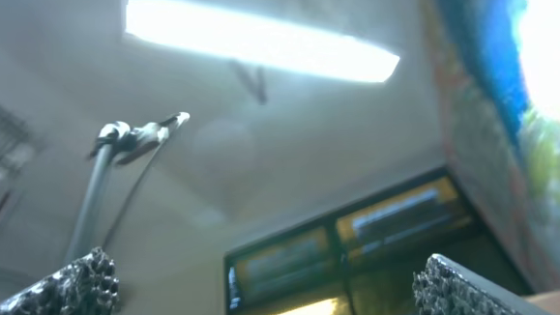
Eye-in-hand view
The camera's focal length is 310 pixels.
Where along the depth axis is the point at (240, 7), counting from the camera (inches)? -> Roughly 52.0 inches from the viewpoint.
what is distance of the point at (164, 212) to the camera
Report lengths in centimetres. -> That's 241.7 centimetres.
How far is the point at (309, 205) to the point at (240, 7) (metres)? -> I'd say 1.583 metres.
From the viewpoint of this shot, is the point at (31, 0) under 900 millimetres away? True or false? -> False.
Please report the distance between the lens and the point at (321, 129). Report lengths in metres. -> That's 1.907 metres.
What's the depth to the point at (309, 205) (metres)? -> The camera is 2.468 metres from the point at (309, 205).
